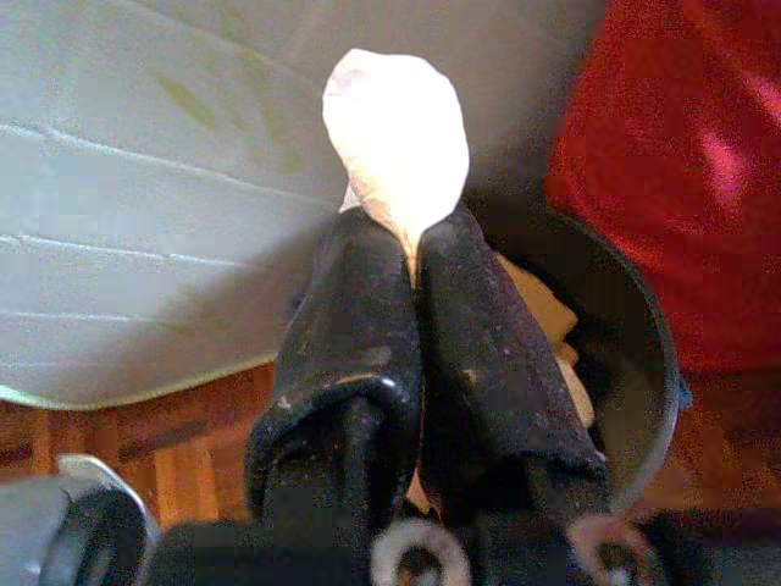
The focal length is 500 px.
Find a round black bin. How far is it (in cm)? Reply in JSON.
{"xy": [627, 365], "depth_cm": 39.5}
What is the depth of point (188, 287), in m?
0.479
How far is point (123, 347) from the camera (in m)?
0.539
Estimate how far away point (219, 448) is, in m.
0.647
